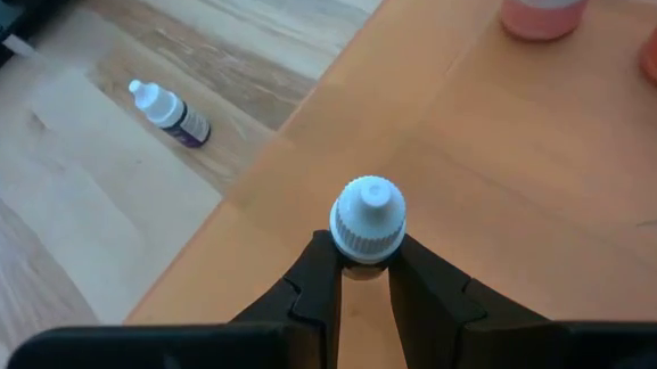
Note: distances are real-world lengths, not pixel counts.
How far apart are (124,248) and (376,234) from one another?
0.167m

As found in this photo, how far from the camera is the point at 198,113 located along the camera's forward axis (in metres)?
0.218

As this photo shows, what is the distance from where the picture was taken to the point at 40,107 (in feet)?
0.886

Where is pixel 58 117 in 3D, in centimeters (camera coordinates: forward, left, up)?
(25.9, 19.2, 4.7)

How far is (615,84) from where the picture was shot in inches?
6.02

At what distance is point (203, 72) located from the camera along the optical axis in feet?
0.757

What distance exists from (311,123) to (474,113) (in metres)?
0.079

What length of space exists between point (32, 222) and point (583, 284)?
0.958ft

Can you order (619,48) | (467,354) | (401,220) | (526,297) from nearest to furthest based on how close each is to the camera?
(467,354) → (401,220) → (526,297) → (619,48)

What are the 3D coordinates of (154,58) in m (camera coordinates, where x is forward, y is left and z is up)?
(0.250, 0.119, 0.086)

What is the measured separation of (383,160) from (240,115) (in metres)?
0.087

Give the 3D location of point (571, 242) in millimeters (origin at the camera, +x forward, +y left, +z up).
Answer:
(137, -90, -21)

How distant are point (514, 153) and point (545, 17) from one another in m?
0.059

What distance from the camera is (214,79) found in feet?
0.738

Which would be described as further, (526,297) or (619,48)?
(619,48)

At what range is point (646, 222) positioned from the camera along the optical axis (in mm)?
132

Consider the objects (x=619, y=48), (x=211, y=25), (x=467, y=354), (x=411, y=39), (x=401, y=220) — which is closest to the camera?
(x=467, y=354)

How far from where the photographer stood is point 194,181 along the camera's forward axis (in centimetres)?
20.0

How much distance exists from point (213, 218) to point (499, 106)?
0.147 m

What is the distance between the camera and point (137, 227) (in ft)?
0.658

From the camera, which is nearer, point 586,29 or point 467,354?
point 467,354

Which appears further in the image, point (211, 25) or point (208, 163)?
point (211, 25)

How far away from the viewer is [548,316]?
0.428 ft
